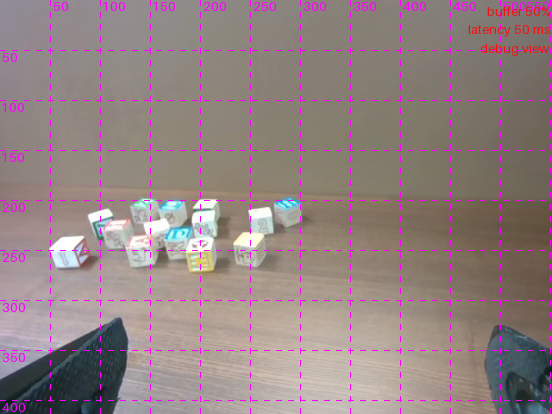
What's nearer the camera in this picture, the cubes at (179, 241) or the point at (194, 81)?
cubes at (179, 241)
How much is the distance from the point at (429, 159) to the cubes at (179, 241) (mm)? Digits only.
392
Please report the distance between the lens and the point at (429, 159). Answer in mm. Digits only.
569
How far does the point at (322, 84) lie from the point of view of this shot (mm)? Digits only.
566
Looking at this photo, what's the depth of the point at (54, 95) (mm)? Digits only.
703
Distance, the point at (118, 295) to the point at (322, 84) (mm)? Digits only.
401
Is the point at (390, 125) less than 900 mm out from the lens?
yep
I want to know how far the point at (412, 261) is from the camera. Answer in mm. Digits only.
437
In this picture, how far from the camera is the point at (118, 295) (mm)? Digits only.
433
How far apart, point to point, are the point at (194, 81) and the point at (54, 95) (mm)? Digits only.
279
